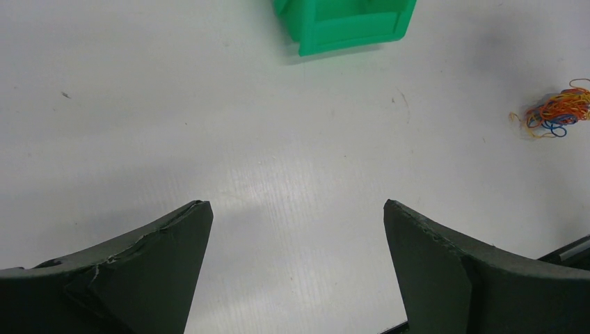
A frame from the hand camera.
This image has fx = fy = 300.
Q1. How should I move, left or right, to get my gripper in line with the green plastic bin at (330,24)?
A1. Right

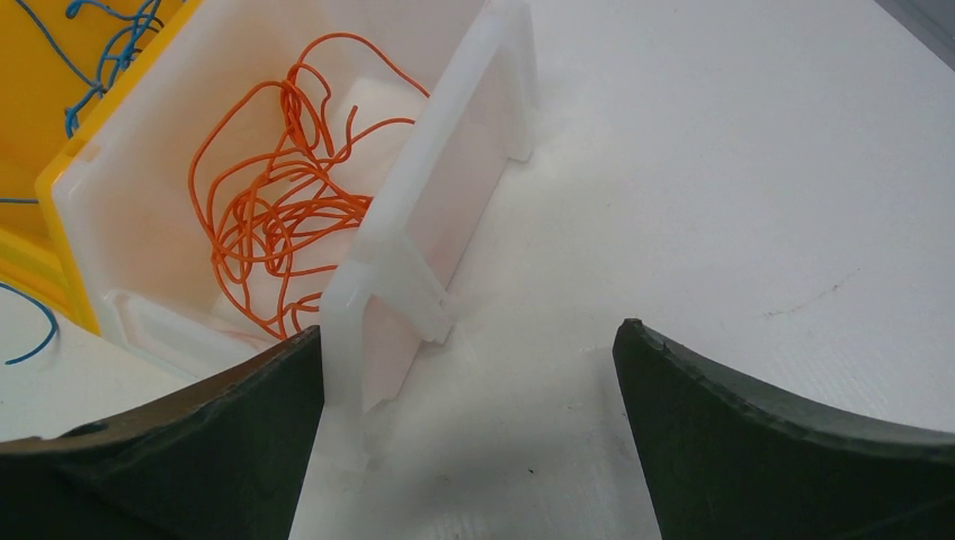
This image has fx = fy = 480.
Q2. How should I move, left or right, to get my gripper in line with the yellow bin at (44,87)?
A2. Left

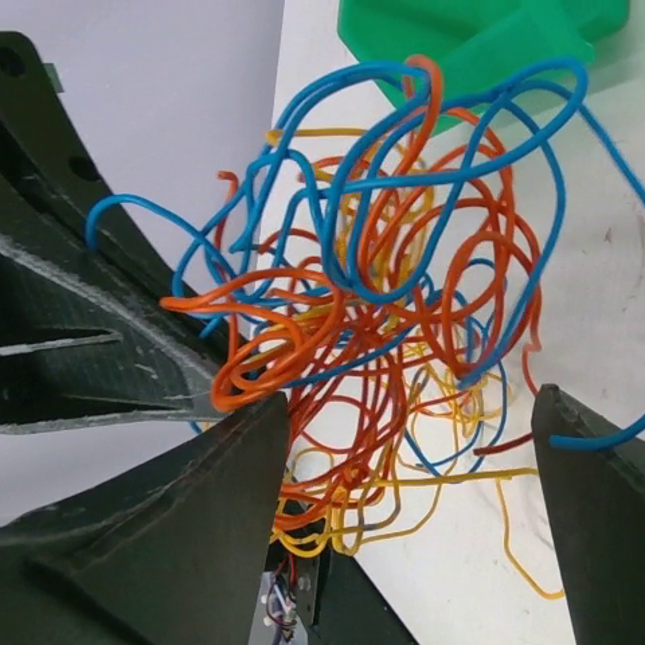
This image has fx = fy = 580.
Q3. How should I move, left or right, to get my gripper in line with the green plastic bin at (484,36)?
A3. Right

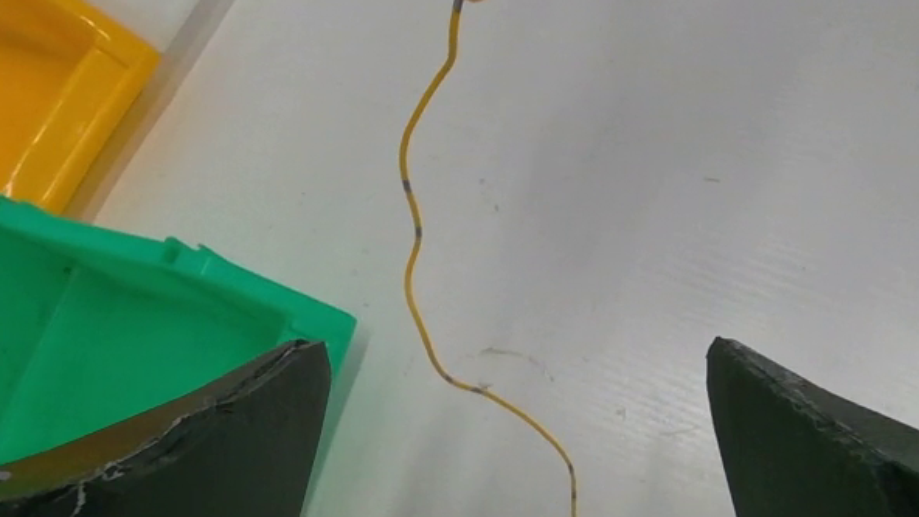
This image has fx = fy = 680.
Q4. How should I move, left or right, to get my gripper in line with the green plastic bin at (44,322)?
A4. Left

